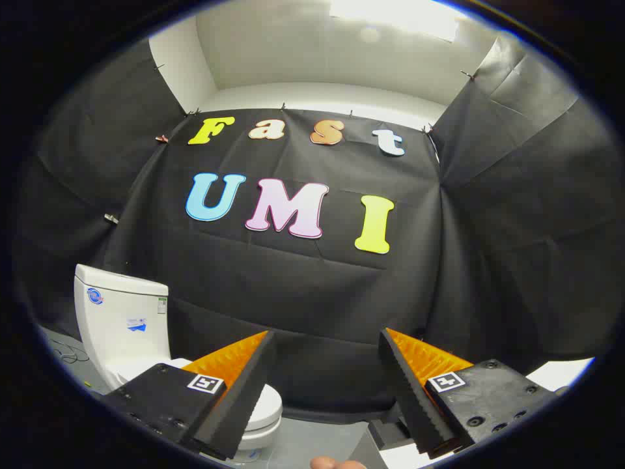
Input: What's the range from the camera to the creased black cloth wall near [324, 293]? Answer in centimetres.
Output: 84.5 centimetres.
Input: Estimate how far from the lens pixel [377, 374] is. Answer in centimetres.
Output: 68.6 centimetres.
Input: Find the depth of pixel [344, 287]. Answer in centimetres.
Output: 85.4 centimetres.
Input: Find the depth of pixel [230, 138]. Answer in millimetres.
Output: 1240 millimetres.
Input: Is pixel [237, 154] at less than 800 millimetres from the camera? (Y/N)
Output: N.
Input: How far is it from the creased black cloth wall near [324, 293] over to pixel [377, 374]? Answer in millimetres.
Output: 487 millimetres.
